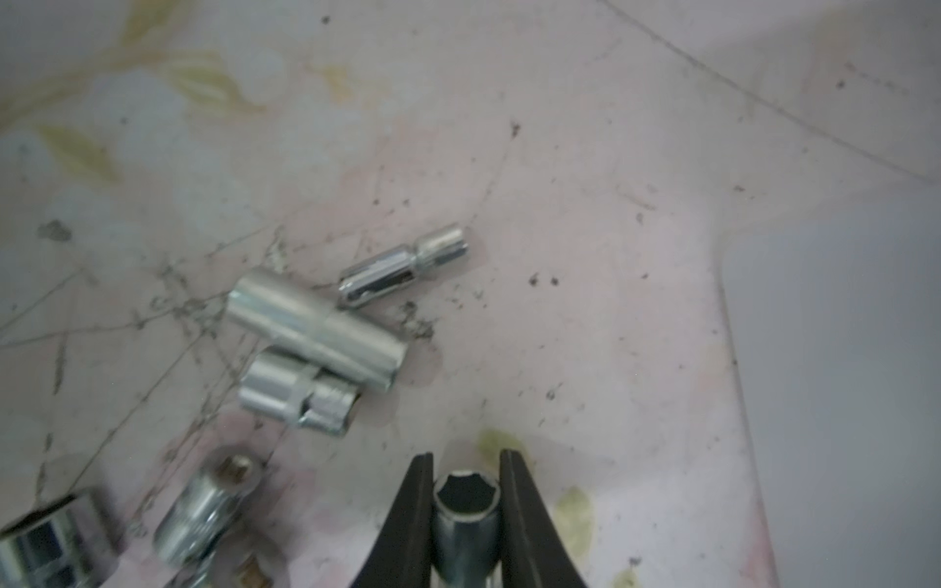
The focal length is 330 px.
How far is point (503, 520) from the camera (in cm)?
7.8
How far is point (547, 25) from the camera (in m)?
0.097
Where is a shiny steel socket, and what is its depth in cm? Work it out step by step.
Location: (387, 272)
Edges: (339, 293), (464, 239)
Apparent span = sqrt((464 - 339)^2 + (293 - 239)^2) = 136 px
Physical span: about 3.8 cm
Depth = focal length * physical span / apparent span = 330 * 3.8 / 136 = 9.2 cm
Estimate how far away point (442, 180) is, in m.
0.100
